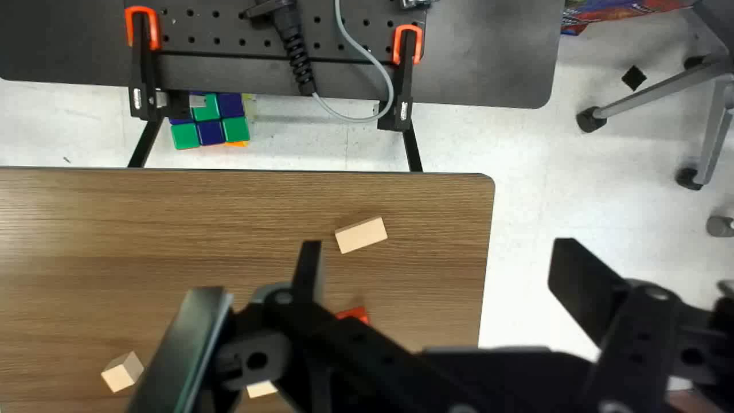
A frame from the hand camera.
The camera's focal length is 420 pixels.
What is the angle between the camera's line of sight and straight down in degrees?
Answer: 16 deg
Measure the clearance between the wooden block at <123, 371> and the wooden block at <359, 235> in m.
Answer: 0.297 meters
